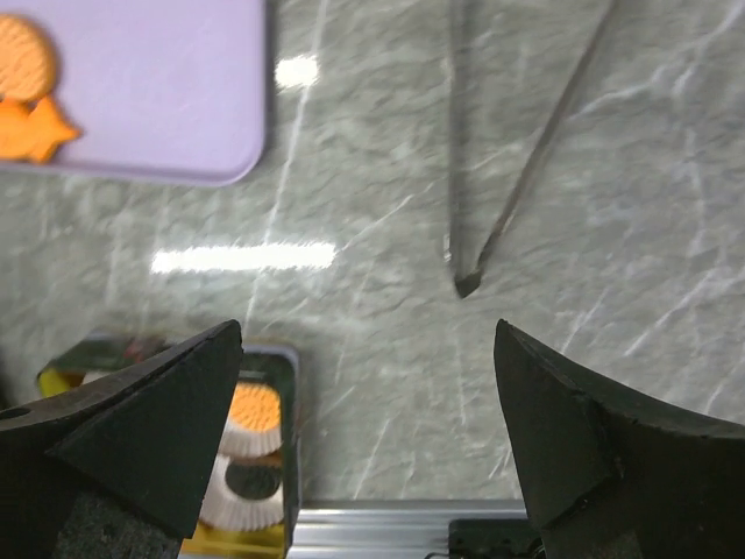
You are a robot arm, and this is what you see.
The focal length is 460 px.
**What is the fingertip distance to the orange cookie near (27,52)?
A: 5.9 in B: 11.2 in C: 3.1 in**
B: 11.2 in

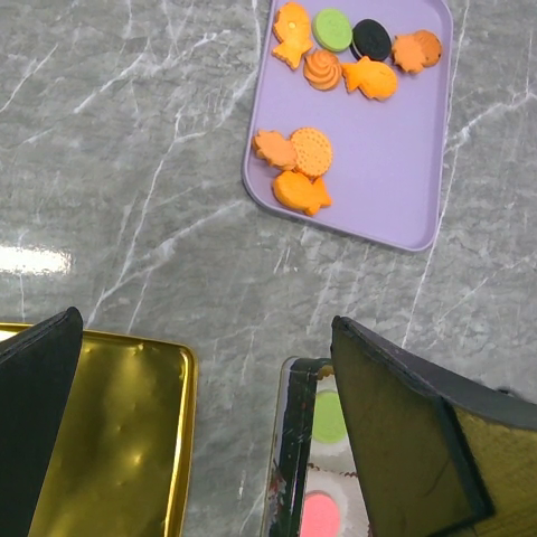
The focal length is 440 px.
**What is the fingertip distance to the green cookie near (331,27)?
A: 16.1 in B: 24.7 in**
A: 16.1 in

